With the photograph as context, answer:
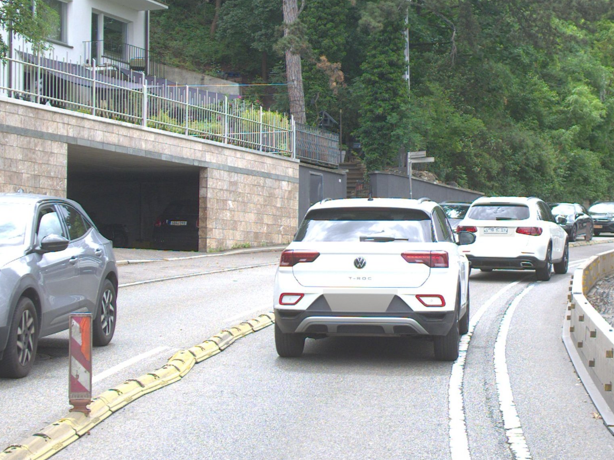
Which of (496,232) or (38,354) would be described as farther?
(496,232)

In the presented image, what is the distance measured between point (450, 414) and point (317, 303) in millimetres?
2430

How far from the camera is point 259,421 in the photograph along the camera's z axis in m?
9.72

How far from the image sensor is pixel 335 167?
137ft

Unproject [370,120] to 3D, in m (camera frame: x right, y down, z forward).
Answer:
(2.14, -3.68, 46.58)

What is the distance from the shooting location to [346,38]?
1945 inches

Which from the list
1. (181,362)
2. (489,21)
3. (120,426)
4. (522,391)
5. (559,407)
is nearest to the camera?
(120,426)

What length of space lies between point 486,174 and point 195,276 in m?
31.8

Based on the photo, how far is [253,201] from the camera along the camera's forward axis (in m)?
36.8

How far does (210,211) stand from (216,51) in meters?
23.3

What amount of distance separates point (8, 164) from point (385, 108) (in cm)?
2109

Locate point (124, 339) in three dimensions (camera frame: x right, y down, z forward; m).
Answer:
(-1.91, 1.14, 14.48)

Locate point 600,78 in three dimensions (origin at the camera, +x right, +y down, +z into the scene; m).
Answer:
(15.68, -8.02, 73.50)

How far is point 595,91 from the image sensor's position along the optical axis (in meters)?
65.3

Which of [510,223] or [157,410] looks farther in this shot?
[510,223]

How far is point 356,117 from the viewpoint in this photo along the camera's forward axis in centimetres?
5352

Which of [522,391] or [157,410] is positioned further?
[522,391]

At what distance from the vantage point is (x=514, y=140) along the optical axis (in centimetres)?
5577

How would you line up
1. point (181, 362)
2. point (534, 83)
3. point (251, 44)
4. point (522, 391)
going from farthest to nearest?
point (534, 83), point (251, 44), point (181, 362), point (522, 391)

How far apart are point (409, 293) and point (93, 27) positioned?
1516 inches

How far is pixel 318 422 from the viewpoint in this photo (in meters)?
9.72

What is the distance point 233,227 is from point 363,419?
85.4 feet

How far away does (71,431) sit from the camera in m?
8.60
